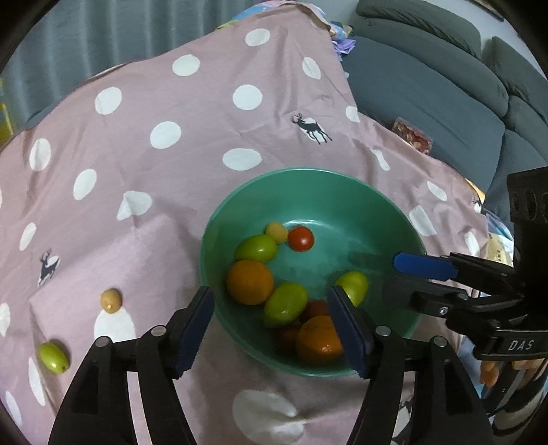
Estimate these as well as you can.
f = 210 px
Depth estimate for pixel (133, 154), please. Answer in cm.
The depth is 33.6cm.
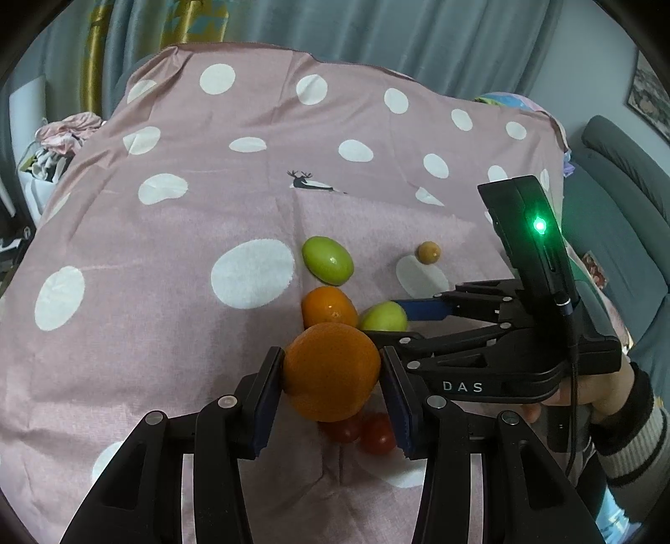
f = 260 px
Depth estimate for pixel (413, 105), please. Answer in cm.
The depth is 48.3cm.
